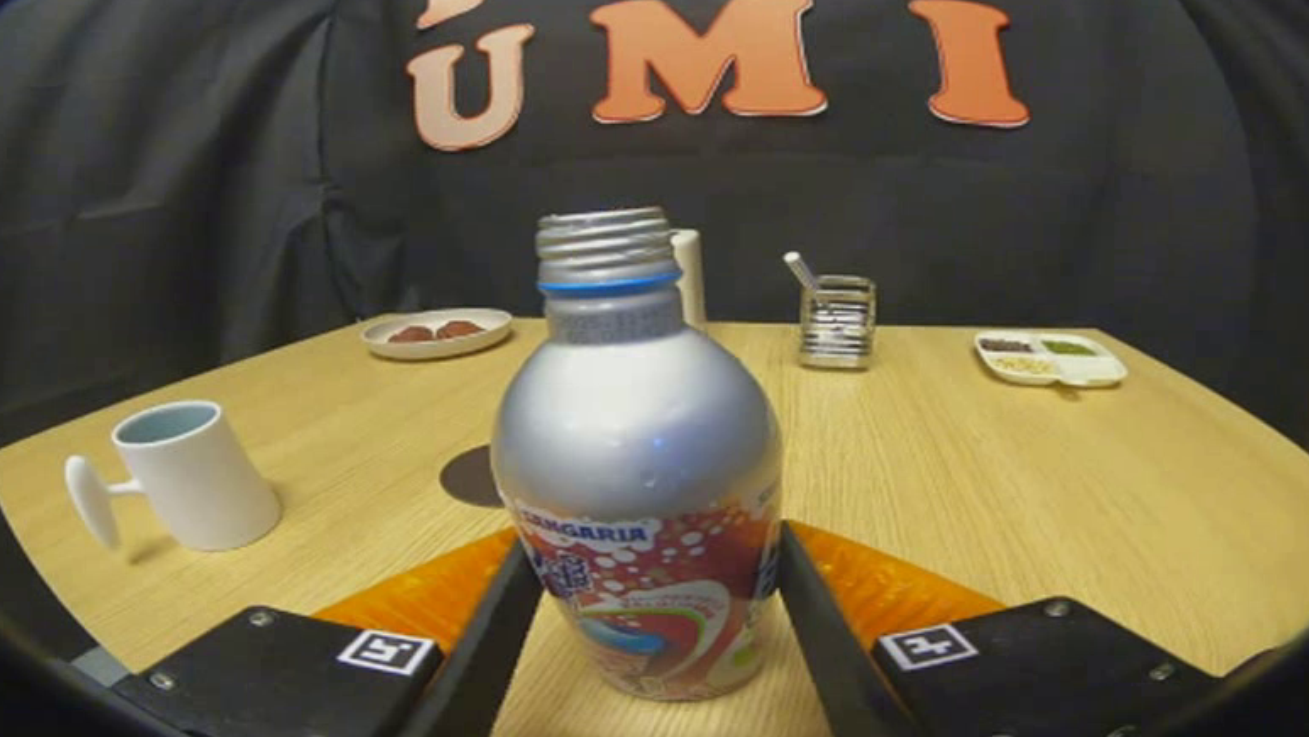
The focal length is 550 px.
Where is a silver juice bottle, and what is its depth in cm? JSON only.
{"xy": [637, 453], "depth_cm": 10.0}
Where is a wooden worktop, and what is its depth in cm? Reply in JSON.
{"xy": [984, 487], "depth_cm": 28.2}
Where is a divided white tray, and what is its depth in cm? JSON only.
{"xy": [1050, 358], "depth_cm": 46.9}
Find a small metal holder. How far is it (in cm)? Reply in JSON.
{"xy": [835, 321], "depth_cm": 54.9}
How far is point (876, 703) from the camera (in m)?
0.065
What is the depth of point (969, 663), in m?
0.065
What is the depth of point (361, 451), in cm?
35.9
